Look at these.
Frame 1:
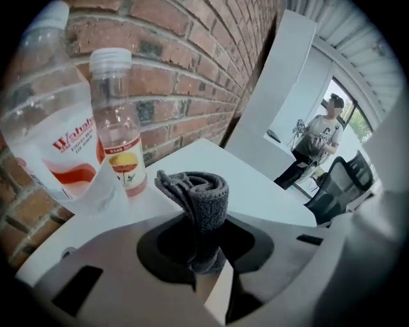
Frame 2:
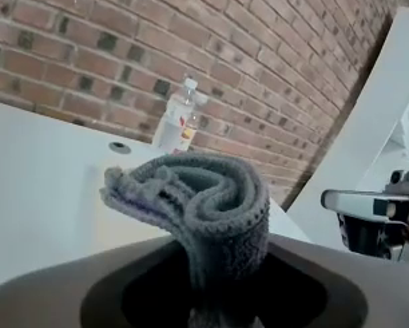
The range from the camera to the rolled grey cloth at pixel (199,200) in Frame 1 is sixty-nine millimetres.
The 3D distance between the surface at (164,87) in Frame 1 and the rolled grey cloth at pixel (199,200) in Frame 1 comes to two hundred two millimetres.
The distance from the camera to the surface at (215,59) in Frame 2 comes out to five hundred sixty millimetres.
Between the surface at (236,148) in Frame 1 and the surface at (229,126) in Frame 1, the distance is two hundred sixteen millimetres.
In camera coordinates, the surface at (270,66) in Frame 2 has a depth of six hundred forty-five millimetres.
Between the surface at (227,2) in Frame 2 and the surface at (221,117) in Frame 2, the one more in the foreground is the surface at (227,2) in Frame 2.
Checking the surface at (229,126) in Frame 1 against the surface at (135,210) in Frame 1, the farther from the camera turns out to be the surface at (229,126) in Frame 1.
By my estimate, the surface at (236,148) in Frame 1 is eight hundred seventy-four millimetres from the camera.
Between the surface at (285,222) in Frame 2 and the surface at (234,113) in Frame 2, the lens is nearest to the surface at (285,222) in Frame 2.
